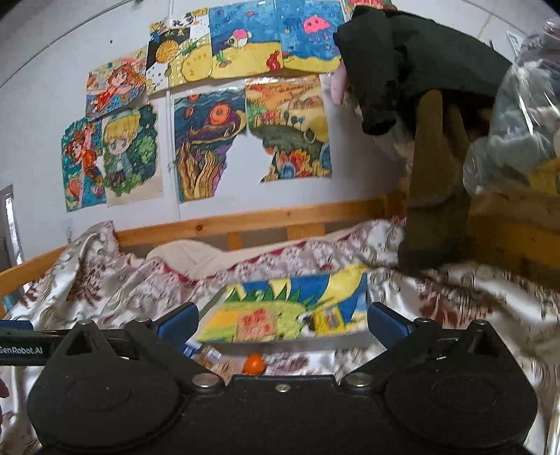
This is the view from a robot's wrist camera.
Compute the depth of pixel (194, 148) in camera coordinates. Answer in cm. about 81.4 centimeters
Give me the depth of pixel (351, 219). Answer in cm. about 81.5 centimeters
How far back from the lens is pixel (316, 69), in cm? about 76.1 centimeters
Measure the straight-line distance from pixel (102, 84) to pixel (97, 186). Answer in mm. about 431 millimeters
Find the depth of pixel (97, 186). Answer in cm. about 81.7 centimeters
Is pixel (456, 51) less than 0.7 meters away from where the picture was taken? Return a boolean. true
